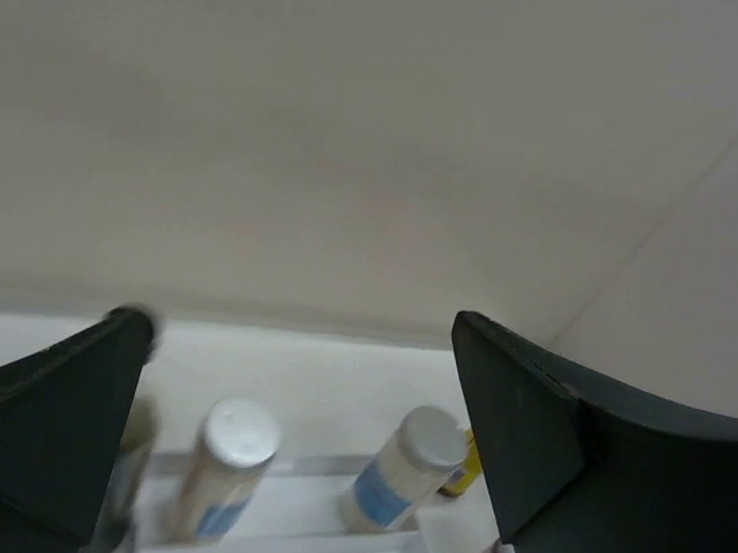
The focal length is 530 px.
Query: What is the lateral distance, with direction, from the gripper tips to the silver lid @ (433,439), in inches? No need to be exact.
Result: 4 inches right
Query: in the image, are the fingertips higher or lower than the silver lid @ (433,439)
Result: higher
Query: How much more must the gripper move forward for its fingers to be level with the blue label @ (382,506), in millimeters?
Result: 49 millimeters
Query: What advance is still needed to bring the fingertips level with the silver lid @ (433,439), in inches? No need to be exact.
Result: 3 inches
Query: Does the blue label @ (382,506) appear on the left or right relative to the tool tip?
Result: right
